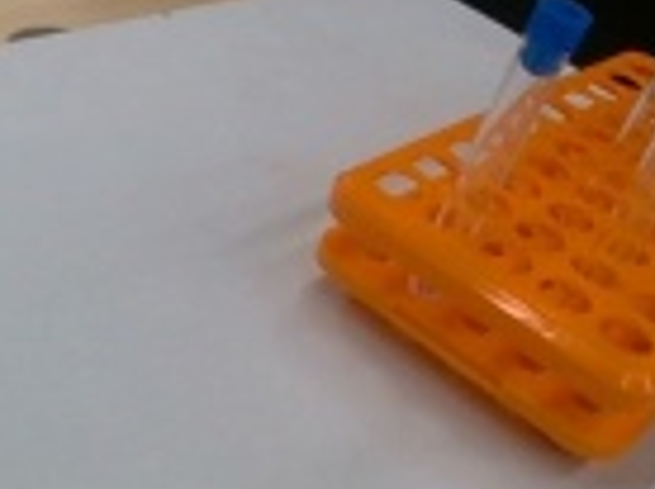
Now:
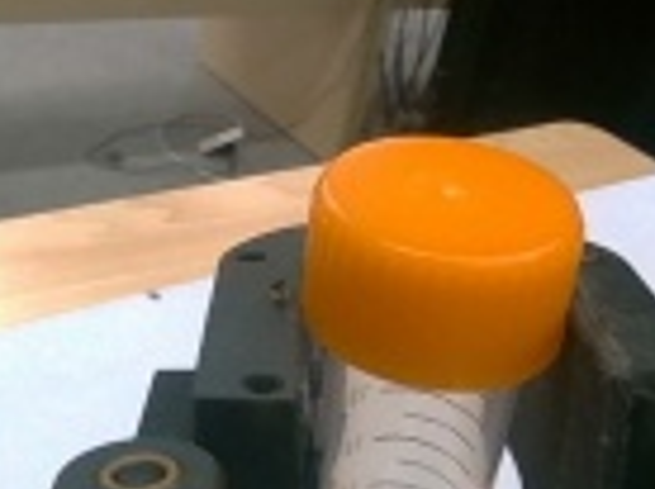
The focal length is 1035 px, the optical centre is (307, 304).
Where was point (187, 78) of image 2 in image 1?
out of view
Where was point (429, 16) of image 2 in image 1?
out of view
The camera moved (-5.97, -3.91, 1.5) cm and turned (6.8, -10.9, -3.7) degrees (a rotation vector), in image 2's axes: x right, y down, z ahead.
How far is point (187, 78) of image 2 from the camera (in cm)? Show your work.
Match in image 1: out of view, so can't triangulate
Depth: about 227.1 cm
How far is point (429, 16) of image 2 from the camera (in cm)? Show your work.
Match in image 1: out of view, so can't triangulate
Depth: about 184.9 cm
